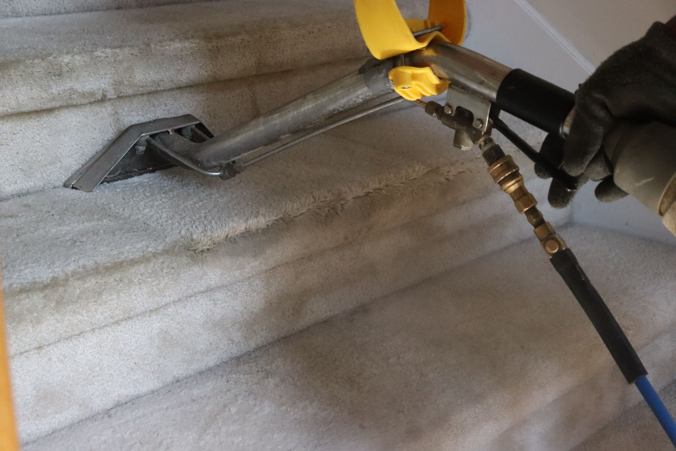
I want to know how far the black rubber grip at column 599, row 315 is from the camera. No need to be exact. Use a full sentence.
From the viewpoint of this photo, the black rubber grip at column 599, row 315 is 76 centimeters away.
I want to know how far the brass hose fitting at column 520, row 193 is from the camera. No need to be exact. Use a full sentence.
From the viewpoint of this photo, the brass hose fitting at column 520, row 193 is 76 centimeters away.
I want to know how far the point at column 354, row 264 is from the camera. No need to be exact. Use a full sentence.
From the viewpoint of this photo, the point at column 354, row 264 is 111 centimeters away.
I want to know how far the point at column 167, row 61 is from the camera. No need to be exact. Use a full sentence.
From the viewpoint of this photo, the point at column 167, row 61 is 113 centimeters away.
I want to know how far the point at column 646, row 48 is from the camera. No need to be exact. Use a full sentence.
From the viewpoint of this photo, the point at column 646, row 48 is 65 centimeters away.
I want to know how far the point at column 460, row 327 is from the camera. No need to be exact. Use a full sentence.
From the viewpoint of this photo, the point at column 460, row 327 is 108 centimeters away.
